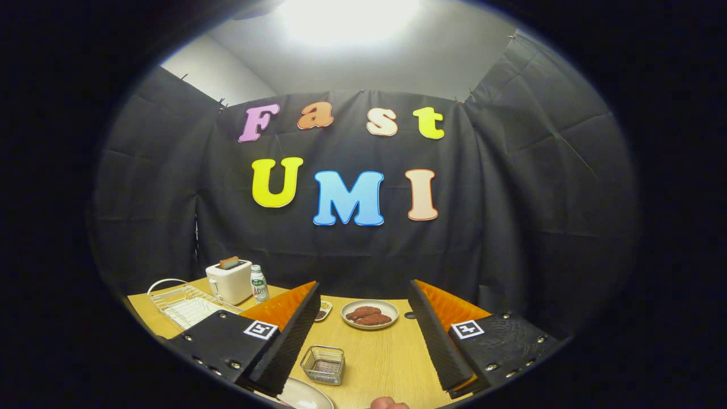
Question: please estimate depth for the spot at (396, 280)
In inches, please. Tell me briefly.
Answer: The spot at (396, 280) sits 34.4 in from the camera.

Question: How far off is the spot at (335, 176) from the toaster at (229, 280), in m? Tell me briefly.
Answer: Straight-line distance, the toaster at (229, 280) to the spot at (335, 176): 0.725 m.

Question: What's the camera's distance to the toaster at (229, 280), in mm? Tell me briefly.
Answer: The toaster at (229, 280) has a depth from the camera of 470 mm.

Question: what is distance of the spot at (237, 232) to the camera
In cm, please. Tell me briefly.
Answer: The depth of the spot at (237, 232) is 83.9 cm.

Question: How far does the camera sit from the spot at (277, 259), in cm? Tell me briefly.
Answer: The spot at (277, 259) appears at a camera distance of 85.4 cm.

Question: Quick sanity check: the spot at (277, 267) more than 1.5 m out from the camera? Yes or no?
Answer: No

